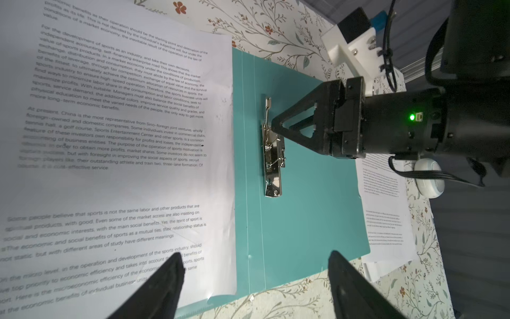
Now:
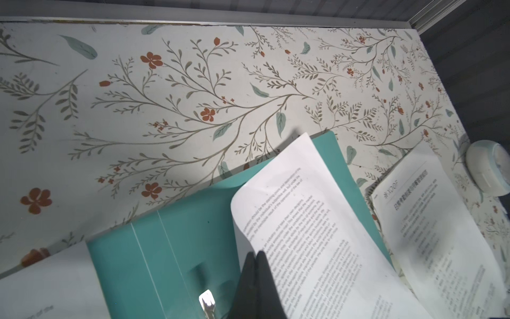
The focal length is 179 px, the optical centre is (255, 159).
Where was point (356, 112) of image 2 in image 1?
hidden
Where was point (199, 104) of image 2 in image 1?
[265, 22]
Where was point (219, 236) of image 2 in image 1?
[258, 89]
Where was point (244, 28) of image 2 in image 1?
[299, 2]
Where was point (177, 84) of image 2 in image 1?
[257, 4]
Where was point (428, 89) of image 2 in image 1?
hidden
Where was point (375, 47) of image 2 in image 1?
hidden
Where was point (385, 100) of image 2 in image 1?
hidden
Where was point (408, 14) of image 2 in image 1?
[400, 63]
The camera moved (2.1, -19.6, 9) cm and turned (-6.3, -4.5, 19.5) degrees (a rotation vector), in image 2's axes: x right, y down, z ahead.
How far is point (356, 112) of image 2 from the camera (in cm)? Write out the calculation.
Match in image 1: hidden, so can't triangulate
Depth ~ 29.0 cm
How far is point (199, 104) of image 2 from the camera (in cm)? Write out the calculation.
Match in image 1: (265, 22)
Lens distortion: small, but non-square pixels can throw off triangulation
Depth ~ 19.5 cm
